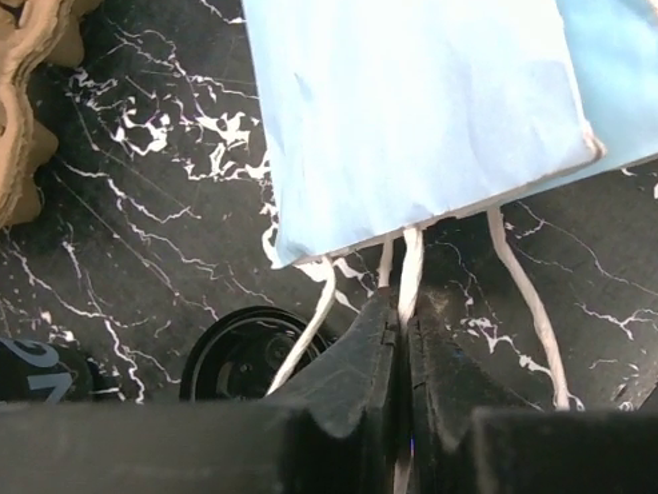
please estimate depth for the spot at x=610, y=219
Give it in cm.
Roughly 27.5 centimetres.
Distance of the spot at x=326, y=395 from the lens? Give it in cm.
Roughly 8.2 centimetres.
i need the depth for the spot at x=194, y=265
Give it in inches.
Roughly 14.2 inches.
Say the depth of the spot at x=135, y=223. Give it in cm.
Roughly 38.1 centimetres.
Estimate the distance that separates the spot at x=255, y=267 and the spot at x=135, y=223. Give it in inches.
Roughly 3.5 inches.
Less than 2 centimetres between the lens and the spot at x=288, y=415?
Nope.
